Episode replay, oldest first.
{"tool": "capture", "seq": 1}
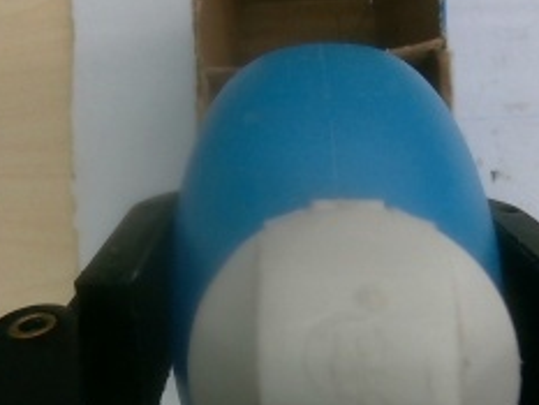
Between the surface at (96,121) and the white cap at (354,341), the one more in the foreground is the white cap at (354,341).
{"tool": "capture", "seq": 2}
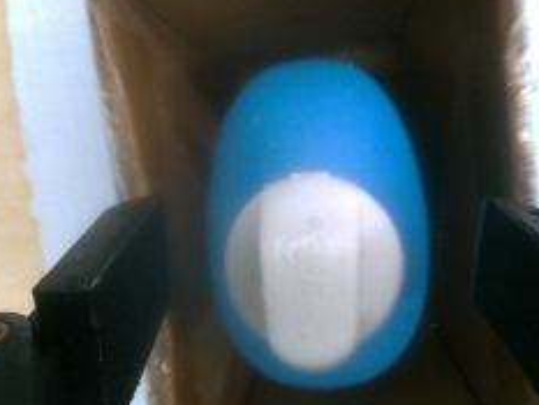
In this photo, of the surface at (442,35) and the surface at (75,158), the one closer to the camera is the surface at (442,35).
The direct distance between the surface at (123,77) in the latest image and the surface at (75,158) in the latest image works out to 18.3 centimeters.
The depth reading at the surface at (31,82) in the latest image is 29.2 centimeters.
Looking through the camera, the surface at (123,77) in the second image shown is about 12.4 centimeters away.
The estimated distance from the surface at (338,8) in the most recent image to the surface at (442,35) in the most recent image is 4.4 centimeters.
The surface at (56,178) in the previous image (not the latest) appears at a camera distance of 36.7 centimeters.
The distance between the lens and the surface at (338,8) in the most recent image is 18.6 centimeters.
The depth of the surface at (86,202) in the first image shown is 35.9 centimeters.
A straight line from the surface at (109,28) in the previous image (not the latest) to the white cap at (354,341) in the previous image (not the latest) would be 36.1 centimeters long.
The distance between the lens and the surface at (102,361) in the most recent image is 7.1 centimeters.
